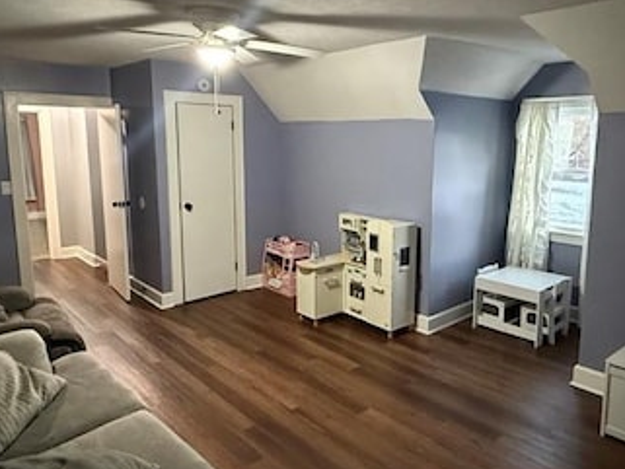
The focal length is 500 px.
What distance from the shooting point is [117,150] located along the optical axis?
514 cm

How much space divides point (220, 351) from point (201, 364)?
9.7 inches

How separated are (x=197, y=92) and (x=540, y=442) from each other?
3.97 m

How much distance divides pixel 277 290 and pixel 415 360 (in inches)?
81.7

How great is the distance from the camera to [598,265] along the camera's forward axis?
3.02 m

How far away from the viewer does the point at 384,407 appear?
3064 mm

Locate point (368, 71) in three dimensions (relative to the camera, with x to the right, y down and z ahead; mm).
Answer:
(470, -1300, 3902)

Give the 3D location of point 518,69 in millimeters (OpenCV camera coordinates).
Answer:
(1714, -1367, 3930)

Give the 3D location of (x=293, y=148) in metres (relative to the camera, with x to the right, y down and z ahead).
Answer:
(-0.17, -0.93, 5.38)

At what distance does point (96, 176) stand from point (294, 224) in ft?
8.42

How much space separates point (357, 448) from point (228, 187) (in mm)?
3173

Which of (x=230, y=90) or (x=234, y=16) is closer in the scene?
(x=234, y=16)

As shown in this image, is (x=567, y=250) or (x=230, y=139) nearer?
(x=567, y=250)

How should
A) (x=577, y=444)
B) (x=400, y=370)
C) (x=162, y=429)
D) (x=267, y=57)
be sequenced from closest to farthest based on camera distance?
(x=162, y=429)
(x=577, y=444)
(x=400, y=370)
(x=267, y=57)

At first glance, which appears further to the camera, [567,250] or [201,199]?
[201,199]

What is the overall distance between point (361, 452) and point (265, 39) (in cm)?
274

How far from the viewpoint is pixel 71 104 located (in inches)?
191

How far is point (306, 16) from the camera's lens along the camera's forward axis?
2852 mm

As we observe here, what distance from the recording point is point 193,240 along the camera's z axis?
5047 millimetres

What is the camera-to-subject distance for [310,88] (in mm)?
4582

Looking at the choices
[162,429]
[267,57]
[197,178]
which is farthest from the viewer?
[197,178]

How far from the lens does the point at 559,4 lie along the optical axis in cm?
230

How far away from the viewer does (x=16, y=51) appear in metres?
4.15
